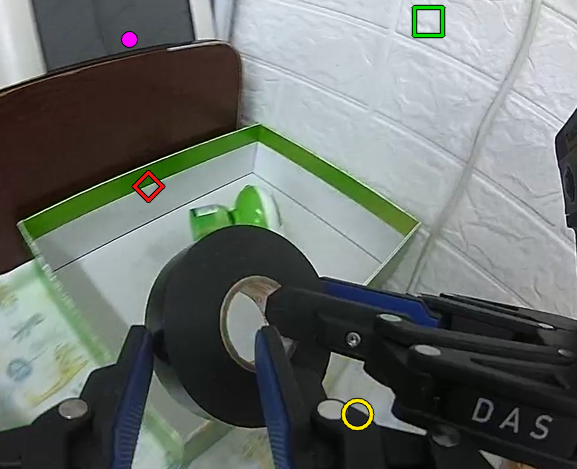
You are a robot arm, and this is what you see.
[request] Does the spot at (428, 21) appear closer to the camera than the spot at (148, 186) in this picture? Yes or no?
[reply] yes
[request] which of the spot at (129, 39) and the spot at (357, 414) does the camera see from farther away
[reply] the spot at (129, 39)
